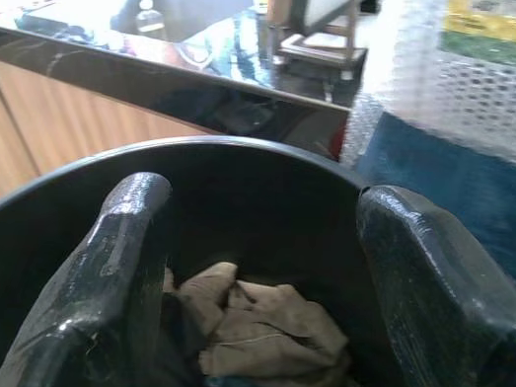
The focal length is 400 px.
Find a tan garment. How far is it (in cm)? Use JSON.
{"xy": [272, 338], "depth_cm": 31.5}
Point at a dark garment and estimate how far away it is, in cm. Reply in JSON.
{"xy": [494, 195], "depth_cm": 29.3}
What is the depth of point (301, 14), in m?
0.454
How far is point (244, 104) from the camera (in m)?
0.581
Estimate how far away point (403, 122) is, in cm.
32.5
